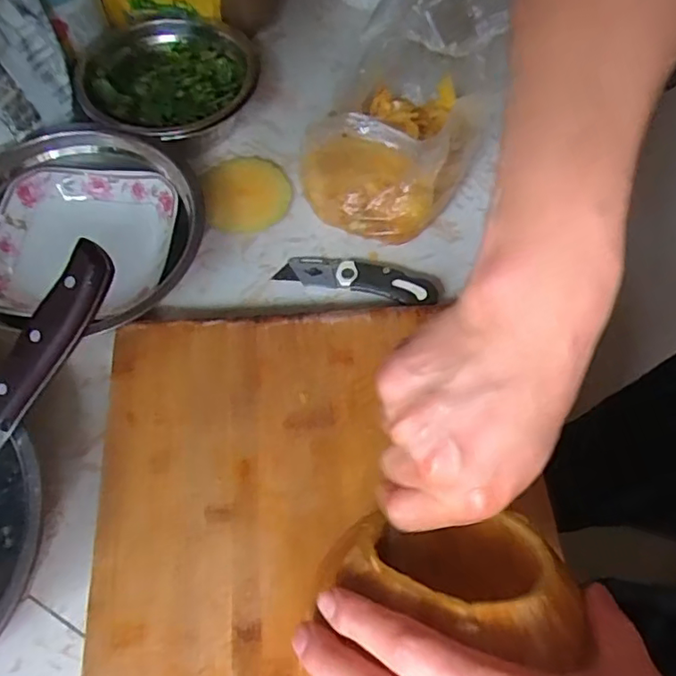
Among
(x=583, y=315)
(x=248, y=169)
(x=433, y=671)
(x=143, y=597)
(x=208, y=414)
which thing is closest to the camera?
(x=433, y=671)

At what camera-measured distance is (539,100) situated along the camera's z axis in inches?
9.25

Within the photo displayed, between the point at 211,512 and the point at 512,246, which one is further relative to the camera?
the point at 211,512

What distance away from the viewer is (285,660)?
36.1 centimetres

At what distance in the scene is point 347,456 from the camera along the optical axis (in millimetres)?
419

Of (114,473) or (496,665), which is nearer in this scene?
(496,665)

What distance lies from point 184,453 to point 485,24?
1.301 feet

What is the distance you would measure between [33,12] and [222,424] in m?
0.373

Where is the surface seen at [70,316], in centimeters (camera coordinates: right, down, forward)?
(-15.9, -1.3, 34.3)

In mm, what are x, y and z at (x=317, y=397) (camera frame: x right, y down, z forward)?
(-16, 45, 438)

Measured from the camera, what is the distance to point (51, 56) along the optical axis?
1.610 ft

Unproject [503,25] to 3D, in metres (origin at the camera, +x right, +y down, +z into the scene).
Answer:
(0.127, -0.239, 0.440)

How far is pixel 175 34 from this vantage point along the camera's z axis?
1.874 ft

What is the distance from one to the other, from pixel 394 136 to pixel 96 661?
1.248 ft

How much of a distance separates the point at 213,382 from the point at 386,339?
140 mm

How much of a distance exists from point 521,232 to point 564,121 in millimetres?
45

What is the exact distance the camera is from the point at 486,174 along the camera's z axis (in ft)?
1.881

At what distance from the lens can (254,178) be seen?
561 millimetres

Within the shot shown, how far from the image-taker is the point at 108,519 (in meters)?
0.389

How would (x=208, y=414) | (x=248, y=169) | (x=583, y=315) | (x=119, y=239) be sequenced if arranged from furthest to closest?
(x=248, y=169) > (x=119, y=239) > (x=208, y=414) > (x=583, y=315)

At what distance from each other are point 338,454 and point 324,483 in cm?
2.4

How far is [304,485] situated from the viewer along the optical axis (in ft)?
1.342
